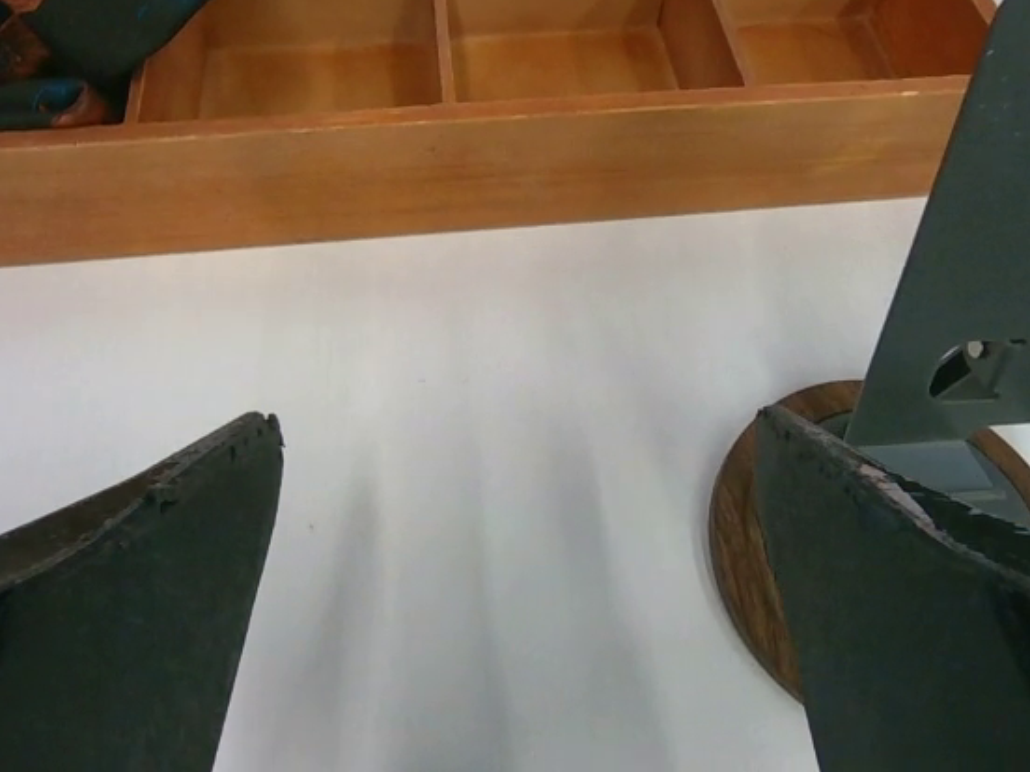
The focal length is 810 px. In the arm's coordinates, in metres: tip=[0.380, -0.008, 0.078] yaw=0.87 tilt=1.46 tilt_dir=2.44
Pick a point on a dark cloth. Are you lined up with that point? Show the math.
Dark cloth: at (28, 0)
Spot straight below the gripper: (516, 546)
Gap right in the picture ≈ -0.120 m
Gap up in the picture ≈ 0.110 m
Picture right, in the arm's axes = (cos(yaw), sin(yaw)) = (cos(0.87), sin(0.87)) = (0.645, 0.764)
Picture up, in the arm's axes = (-sin(yaw), cos(yaw)) = (-0.764, 0.645)
Move = gap right * picture right + gap up * picture up = -0.120 * (0.645, 0.764) + 0.110 * (-0.764, 0.645) = (-0.161, -0.021) m
Goal = tip + move = (0.380, -0.008) + (-0.161, -0.021) = (0.219, -0.029) m
Distance to move = sqrt((-0.161)^2 + (-0.021)^2) = 0.162 m
Lined up (within 0.02 m)? 0.162 >= 0.02, so no
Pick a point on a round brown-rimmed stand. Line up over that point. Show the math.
Round brown-rimmed stand: at (749, 592)
Spot straight below the gripper: (516, 546)
Gap right in the picture ≈ 0.056 m
Gap up in the picture ≈ -0.013 m
Picture right, in the arm's axes = (cos(yaw), sin(yaw)) = (cos(0.87), sin(0.87)) = (0.645, 0.764)
Picture up, in the arm's axes = (-sin(yaw), cos(yaw)) = (-0.764, 0.645)
Move = gap right * picture right + gap up * picture up = 0.056 * (0.645, 0.764) + (-0.013) * (-0.764, 0.645) = (0.046, 0.034) m
Goal = tip + move = (0.380, -0.008) + (0.046, 0.034) = (0.426, 0.026) m
Distance to move = sqrt(0.046^2 + 0.034^2) = 0.057 m
Lined up before moving (within 0.02 m)? 0.057 >= 0.02, so no
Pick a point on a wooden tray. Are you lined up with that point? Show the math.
Wooden tray: at (446, 73)
Spot straight below the gripper: (516, 546)
Gap right in the picture ≈ -0.019 m
Gap up in the picture ≈ 0.114 m
Picture right, in the arm's axes = (cos(yaw), sin(yaw)) = (cos(0.87), sin(0.87)) = (0.645, 0.764)
Picture up, in the arm's axes = (-sin(yaw), cos(yaw)) = (-0.764, 0.645)
Move = gap right * picture right + gap up * picture up = -0.019 * (0.645, 0.764) + 0.114 * (-0.764, 0.645) = (-0.099, 0.059) m
Goal = tip + move = (0.380, -0.008) + (-0.099, 0.059) = (0.281, 0.051) m
Distance to move = sqrt((-0.099)^2 + 0.059^2) = 0.115 m
Lined up (within 0.02 m)? 0.115 >= 0.02, so no
